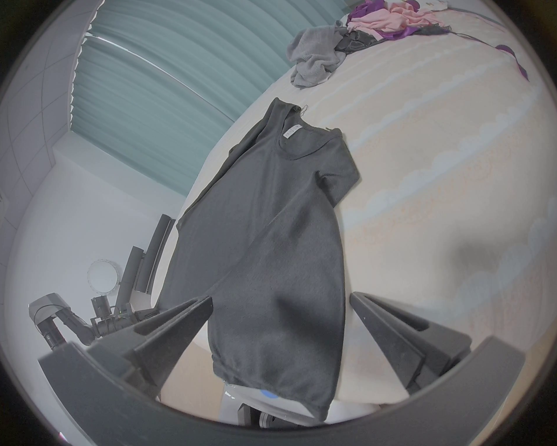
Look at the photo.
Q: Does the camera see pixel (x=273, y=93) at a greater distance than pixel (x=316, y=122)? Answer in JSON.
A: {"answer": true}
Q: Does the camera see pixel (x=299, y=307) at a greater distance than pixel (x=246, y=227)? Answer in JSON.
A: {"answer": false}
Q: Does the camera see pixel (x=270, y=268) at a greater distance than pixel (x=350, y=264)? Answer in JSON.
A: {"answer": true}
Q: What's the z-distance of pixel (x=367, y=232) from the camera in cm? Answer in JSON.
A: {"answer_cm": 9.3}
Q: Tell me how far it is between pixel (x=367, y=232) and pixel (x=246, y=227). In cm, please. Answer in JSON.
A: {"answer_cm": 14.8}
